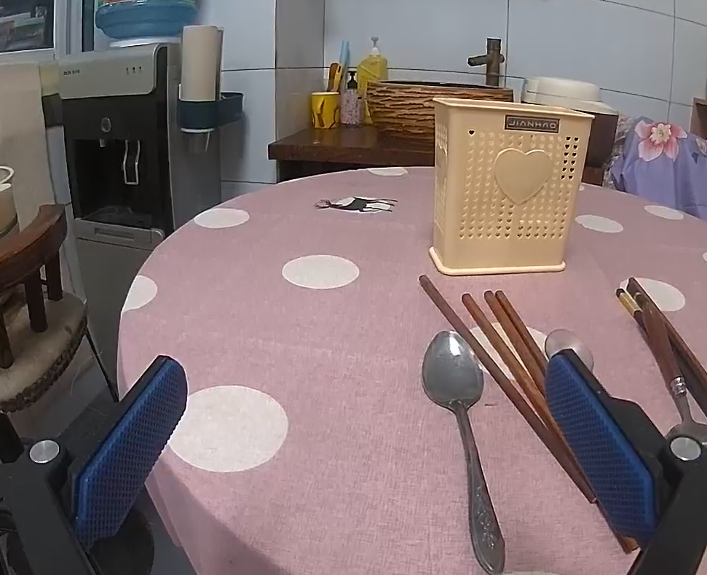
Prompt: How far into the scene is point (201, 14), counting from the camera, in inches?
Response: 37.3 inches

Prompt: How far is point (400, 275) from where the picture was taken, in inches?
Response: 15.9 inches

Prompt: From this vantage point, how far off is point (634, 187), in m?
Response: 0.826 meters

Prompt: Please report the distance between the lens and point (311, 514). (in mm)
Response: 186 millimeters

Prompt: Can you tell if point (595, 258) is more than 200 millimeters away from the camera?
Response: Yes

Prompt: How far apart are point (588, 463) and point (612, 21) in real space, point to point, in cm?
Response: 150.0 centimeters

